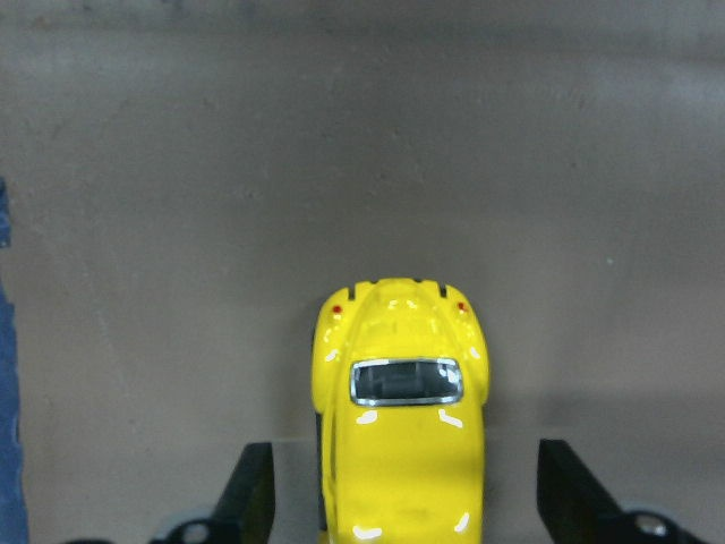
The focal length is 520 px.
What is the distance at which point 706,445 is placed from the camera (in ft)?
0.527

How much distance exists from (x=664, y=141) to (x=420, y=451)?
10.9cm

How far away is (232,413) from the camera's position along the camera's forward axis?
0.156 meters

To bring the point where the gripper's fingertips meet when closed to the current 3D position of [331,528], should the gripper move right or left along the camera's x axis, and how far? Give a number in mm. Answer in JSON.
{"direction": "left", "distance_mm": 20}

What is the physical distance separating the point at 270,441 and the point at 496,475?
7.0 centimetres

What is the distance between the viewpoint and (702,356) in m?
0.157

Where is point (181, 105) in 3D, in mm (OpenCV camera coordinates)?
(-52, -45, 144)

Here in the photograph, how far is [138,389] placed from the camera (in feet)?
0.507

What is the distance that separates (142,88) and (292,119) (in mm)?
42

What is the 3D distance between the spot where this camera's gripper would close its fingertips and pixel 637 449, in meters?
0.072

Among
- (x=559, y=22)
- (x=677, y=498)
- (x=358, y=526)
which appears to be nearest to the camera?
(x=358, y=526)

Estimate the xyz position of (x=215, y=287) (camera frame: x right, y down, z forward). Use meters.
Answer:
(-0.044, 0.005, 0.151)

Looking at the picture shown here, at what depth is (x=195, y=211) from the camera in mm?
148

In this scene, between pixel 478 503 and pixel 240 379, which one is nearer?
pixel 478 503

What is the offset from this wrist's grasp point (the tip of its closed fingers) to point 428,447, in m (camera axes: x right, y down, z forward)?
(0.003, -0.018, -0.037)

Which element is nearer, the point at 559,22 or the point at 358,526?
the point at 358,526

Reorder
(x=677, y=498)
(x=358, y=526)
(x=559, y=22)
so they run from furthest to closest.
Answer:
(x=677, y=498) → (x=559, y=22) → (x=358, y=526)

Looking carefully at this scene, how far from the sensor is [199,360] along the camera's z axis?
0.505 ft

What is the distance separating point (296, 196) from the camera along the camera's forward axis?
0.486 feet

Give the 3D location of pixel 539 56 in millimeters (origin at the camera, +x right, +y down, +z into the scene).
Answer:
(47, -58, 144)

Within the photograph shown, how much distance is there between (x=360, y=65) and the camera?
0.143 m

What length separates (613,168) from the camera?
0.488 ft

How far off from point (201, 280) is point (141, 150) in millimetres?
40

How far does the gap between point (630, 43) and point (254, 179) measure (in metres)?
0.111

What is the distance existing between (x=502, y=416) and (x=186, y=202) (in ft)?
0.369

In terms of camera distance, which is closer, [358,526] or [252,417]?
[358,526]
